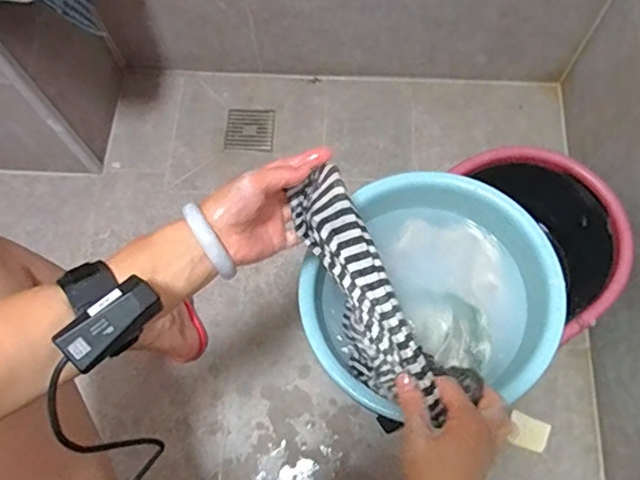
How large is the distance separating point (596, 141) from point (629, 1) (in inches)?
8.30

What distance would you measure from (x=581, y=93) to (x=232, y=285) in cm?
71.9

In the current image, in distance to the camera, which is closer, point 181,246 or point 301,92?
point 181,246

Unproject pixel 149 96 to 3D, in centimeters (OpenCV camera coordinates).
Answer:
(-34.7, -29.2, 111.5)

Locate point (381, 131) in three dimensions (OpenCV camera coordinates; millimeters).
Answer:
(122, -213, 1080)

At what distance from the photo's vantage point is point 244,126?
3.623 ft

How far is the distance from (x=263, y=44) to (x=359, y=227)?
672 millimetres

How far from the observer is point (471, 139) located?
1.070 m

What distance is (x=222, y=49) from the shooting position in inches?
42.30

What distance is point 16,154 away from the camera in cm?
100.2

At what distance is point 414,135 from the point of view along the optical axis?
1.083 m

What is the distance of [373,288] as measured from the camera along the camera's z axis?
495 mm

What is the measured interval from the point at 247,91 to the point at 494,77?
493 mm

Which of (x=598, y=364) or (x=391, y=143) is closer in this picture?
(x=598, y=364)

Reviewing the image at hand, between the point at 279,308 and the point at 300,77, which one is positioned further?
the point at 300,77

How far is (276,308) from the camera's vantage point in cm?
95.3

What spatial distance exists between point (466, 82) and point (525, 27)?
0.549 ft

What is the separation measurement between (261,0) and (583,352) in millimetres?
812

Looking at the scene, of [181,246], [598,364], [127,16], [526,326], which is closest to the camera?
[181,246]

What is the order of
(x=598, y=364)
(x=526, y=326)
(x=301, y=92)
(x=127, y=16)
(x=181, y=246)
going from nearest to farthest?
(x=181, y=246) < (x=526, y=326) < (x=598, y=364) < (x=127, y=16) < (x=301, y=92)

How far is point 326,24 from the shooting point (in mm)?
1001

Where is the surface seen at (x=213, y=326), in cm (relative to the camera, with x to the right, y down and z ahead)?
(-18.5, 15.2, 95.0)

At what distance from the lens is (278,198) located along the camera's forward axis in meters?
0.523
